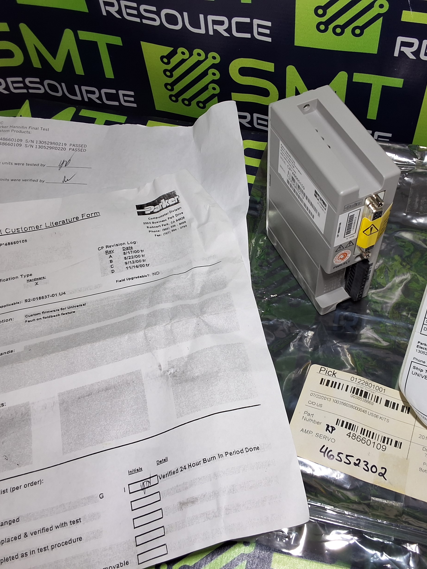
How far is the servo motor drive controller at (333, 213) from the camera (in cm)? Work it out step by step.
Endpoints: (327, 85), (323, 313)
Real size ≈ 14.7 cm
Size in the image = √((327 - 323)² + (313 - 85)²) = 228 px
Focal length ≈ 610 px
Depth = focal length × real size / size in the image = 610 × 14.7 / 228 = 39.3 cm
